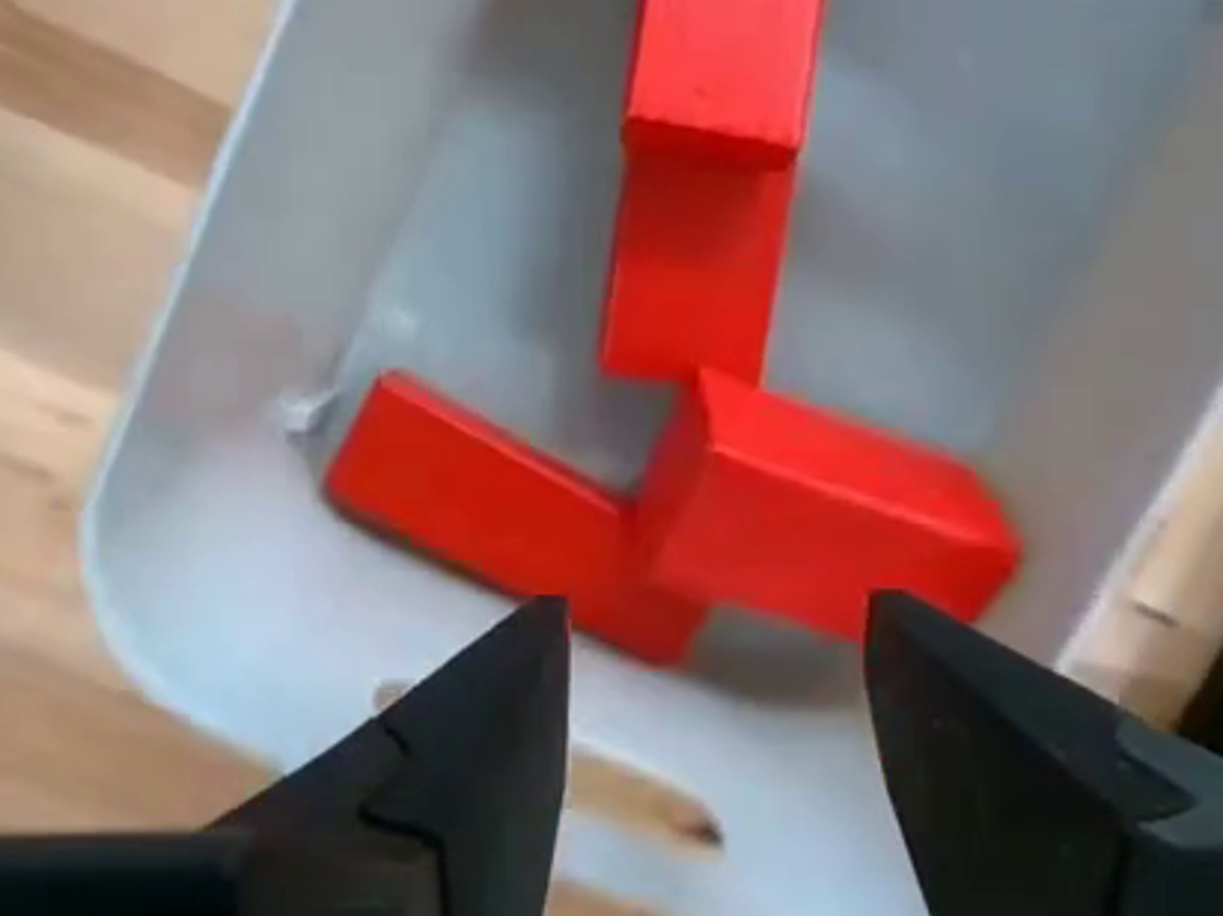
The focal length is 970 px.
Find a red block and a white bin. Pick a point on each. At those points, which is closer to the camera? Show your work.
Red block: pixel (807, 513), depth ≈ 16.3 cm
White bin: pixel (1105, 90), depth ≈ 18.8 cm
Comparison: 16.3 < 18.8
Closer: red block
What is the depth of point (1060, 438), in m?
0.179
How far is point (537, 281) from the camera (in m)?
0.191
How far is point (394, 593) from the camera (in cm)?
17.7
